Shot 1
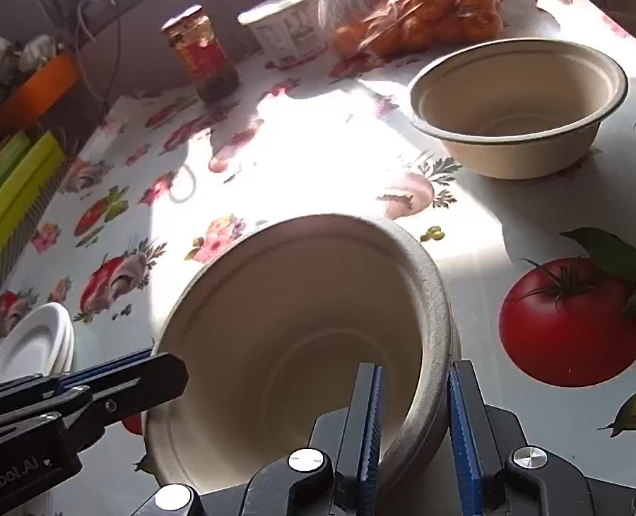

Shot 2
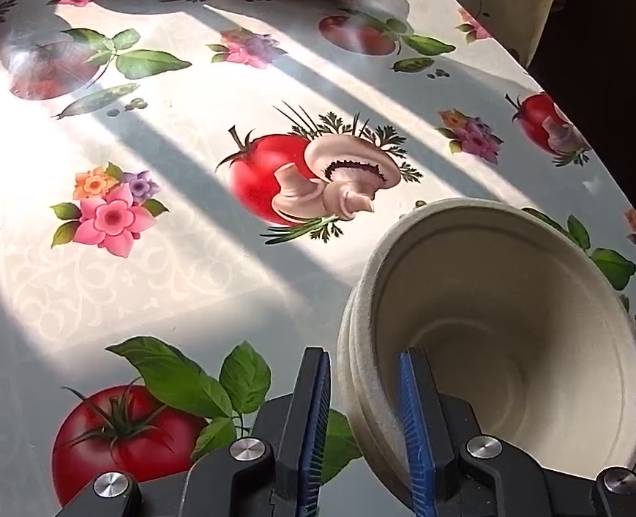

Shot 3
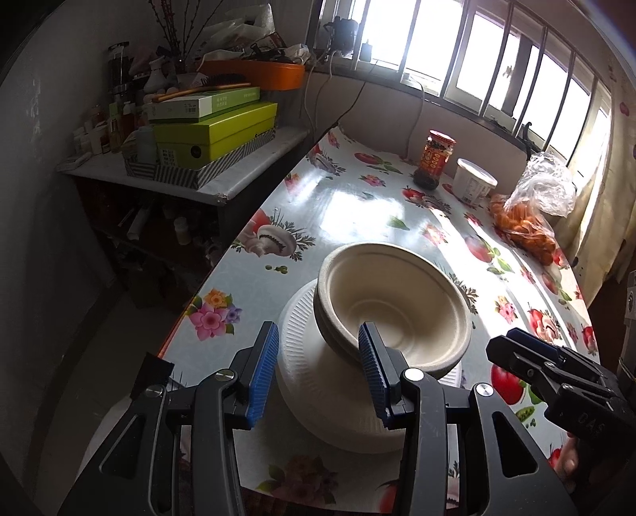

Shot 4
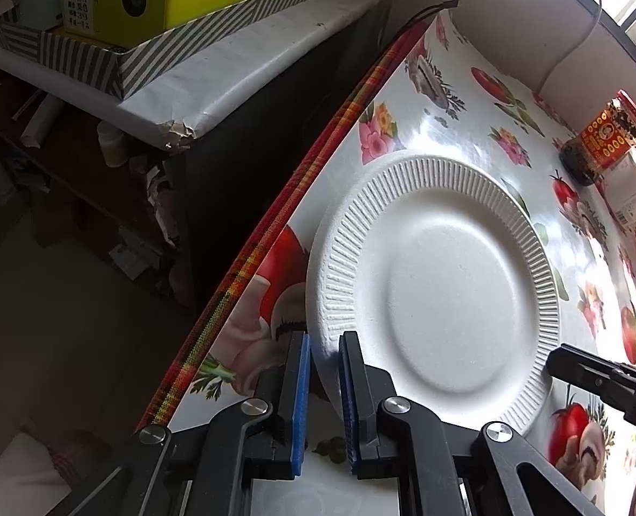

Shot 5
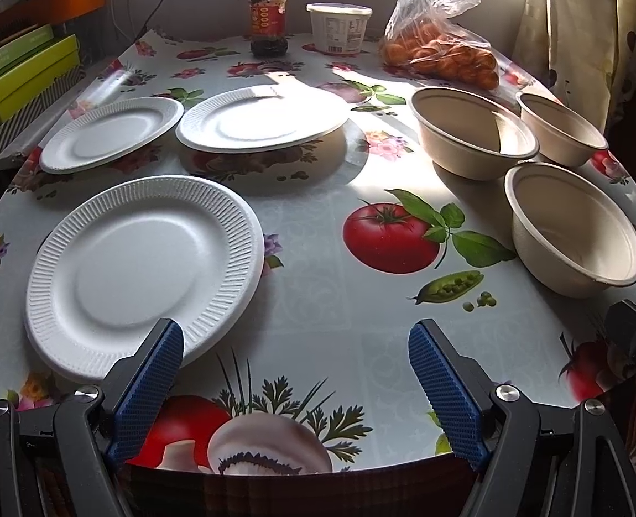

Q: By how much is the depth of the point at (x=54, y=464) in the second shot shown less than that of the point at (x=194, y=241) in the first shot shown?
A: 0.209 meters
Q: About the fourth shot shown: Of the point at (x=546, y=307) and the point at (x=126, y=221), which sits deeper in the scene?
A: The point at (x=126, y=221)
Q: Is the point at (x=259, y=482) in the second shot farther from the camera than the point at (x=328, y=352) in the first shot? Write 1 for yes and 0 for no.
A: 0
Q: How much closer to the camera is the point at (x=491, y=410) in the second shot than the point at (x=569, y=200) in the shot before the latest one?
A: 0.111 meters
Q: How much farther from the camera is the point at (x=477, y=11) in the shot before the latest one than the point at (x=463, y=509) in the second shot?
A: 0.310 meters
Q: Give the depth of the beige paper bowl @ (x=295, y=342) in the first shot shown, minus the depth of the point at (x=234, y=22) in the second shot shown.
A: -0.120 meters
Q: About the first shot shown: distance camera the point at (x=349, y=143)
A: 0.340 meters
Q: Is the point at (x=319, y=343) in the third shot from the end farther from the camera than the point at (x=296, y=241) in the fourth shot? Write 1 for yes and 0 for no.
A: 1
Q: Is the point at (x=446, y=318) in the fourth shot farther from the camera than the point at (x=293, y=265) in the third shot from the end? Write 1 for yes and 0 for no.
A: 0
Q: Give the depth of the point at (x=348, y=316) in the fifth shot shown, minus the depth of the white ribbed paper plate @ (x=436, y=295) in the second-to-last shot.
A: 0.031 meters
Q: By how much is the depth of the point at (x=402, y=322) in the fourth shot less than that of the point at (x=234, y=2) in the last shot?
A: 0.439 meters
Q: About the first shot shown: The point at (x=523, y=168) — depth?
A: 0.203 meters
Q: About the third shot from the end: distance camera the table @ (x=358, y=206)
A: 0.393 meters
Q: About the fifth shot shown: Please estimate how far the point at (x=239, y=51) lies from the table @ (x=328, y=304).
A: 0.555 meters
